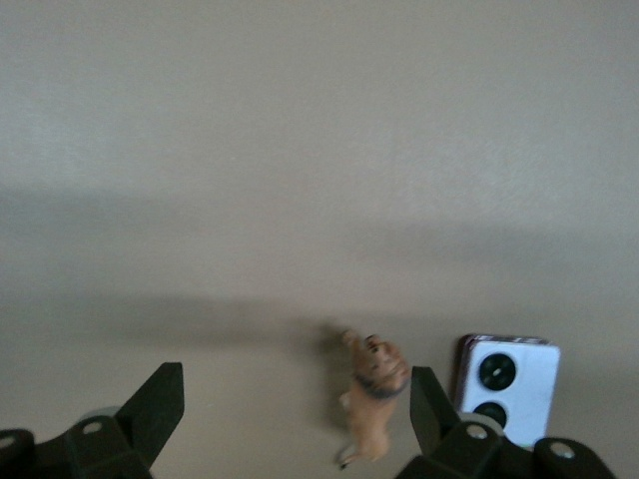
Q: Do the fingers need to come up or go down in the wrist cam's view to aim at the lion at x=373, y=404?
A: down
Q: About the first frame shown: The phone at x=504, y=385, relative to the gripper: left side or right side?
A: right
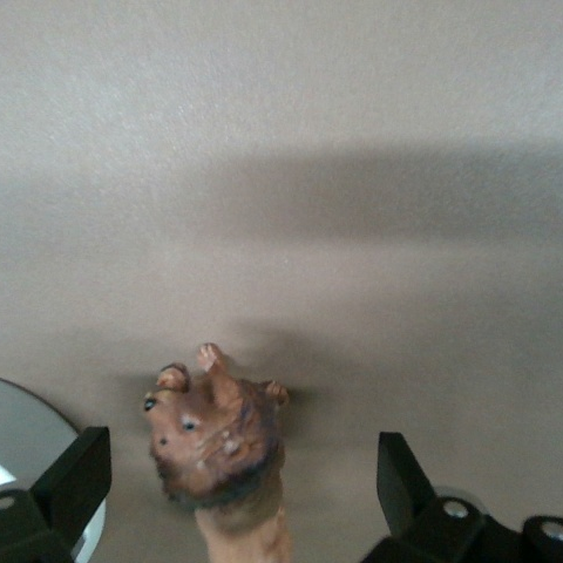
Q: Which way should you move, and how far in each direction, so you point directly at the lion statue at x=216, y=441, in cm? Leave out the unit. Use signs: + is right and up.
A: [-0.3, 3.0]
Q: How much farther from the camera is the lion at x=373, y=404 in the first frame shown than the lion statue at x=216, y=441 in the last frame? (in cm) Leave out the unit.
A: 13.5
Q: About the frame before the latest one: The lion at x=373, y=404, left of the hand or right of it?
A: right
